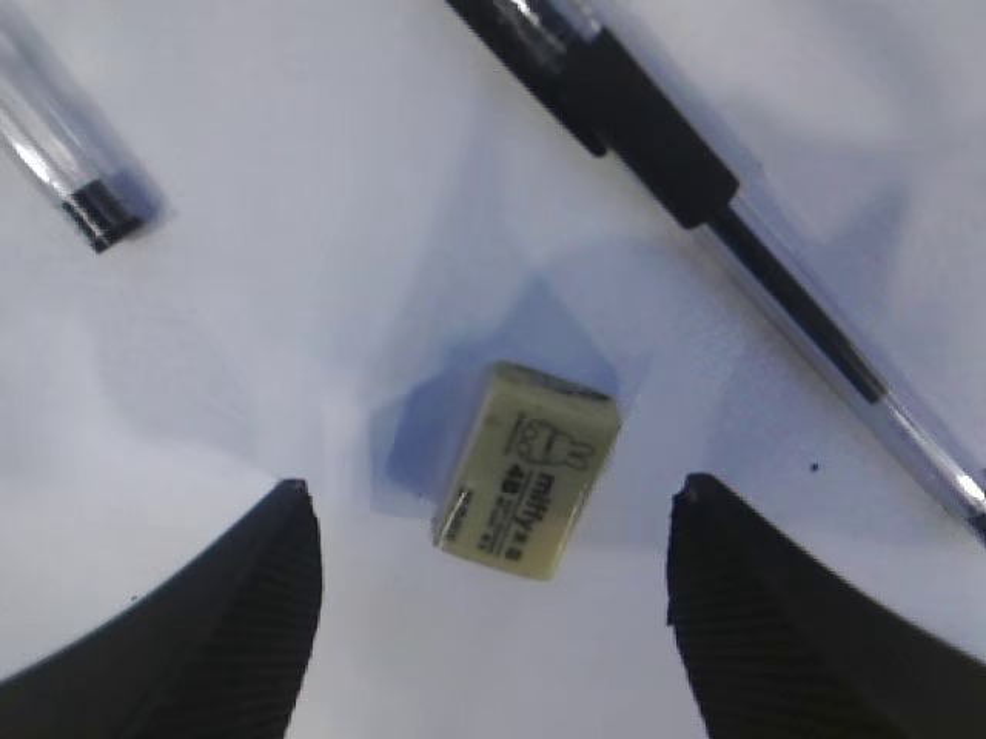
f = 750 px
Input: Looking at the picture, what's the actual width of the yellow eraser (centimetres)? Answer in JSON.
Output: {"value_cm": 2.1}
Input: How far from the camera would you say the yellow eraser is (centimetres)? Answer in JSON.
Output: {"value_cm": 12.0}
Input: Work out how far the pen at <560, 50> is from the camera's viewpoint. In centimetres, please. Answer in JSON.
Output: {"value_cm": 10.3}
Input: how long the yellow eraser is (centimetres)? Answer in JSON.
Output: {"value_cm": 3.3}
